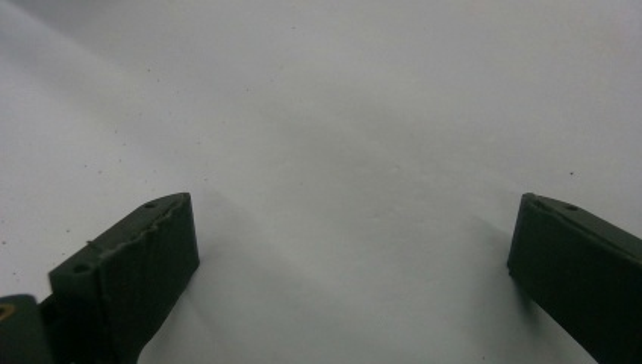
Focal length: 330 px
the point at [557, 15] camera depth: 6 inches
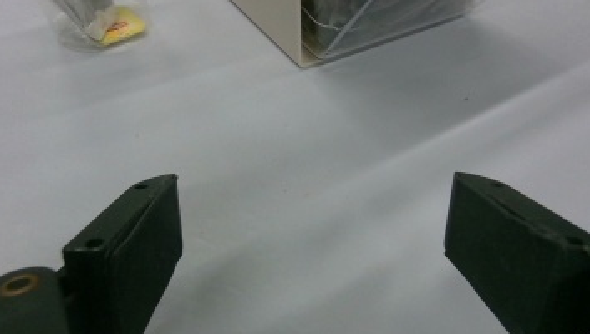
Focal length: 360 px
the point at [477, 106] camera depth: 7 inches
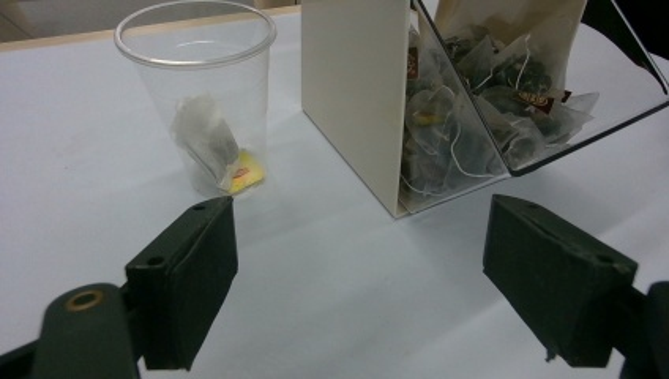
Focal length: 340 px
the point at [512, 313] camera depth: 7 inches
